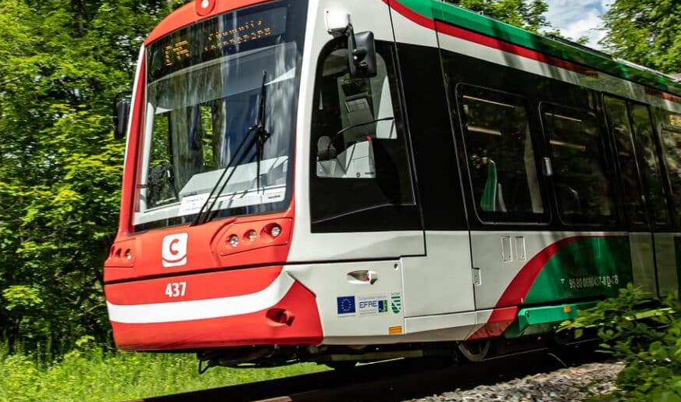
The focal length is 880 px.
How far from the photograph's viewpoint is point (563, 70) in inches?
368

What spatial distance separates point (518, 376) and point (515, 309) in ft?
4.27

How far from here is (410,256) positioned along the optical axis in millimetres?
6849

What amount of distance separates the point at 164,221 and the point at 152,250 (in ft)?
0.92

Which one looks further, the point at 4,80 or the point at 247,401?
the point at 4,80

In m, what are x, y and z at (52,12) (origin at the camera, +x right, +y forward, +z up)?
(-5.72, 17.36, 3.74)

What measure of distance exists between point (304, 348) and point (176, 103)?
2380 mm

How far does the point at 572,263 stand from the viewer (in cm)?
878

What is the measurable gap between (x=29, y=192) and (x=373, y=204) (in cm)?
1071

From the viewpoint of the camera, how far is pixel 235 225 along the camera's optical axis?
655 centimetres

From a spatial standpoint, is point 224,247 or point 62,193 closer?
point 224,247

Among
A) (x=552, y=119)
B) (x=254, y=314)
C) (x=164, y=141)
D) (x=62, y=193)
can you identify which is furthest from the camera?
(x=62, y=193)

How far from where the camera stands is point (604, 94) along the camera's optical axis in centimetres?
1006

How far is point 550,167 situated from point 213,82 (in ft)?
11.6

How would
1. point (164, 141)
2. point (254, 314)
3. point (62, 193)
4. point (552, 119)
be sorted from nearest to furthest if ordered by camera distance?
point (254, 314) → point (164, 141) → point (552, 119) → point (62, 193)

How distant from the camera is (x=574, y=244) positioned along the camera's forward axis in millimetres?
8837

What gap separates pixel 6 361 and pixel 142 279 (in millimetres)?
5508

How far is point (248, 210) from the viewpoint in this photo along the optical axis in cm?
657

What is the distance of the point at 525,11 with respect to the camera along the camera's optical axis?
90.9 feet

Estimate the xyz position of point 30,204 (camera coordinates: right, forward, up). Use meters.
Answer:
(-5.63, 16.02, -0.06)

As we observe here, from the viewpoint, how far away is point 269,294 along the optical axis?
6253mm

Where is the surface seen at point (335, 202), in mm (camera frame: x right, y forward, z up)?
(-37, 6541, -10)

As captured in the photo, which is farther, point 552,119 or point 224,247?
point 552,119
